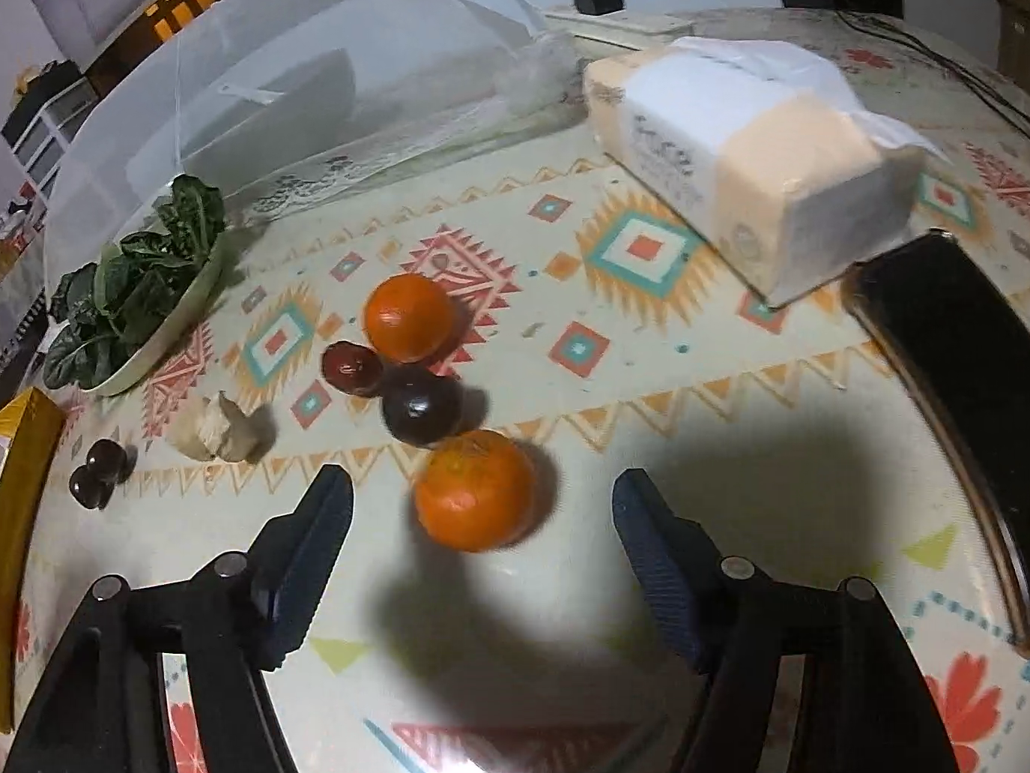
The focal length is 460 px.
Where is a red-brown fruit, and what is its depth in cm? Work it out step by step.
Position in the image: (351, 366)
Edges: (339, 391), (360, 345)
Span in the image = sqrt((360 - 339)**2 + (391 - 345)**2) = 51 px
Real span ~ 2.0 cm
Distance from the camera = focal length * real span / span in the image = 460 * 2.0 / 51 = 18.0 cm
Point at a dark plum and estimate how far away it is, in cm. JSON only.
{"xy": [422, 403], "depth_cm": 14.1}
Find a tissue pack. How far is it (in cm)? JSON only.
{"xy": [750, 151], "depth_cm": 11.5}
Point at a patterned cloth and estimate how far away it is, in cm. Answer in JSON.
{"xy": [750, 435], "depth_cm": 12.0}
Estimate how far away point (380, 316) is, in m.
0.166
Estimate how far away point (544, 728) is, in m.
0.090
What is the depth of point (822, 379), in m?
0.120
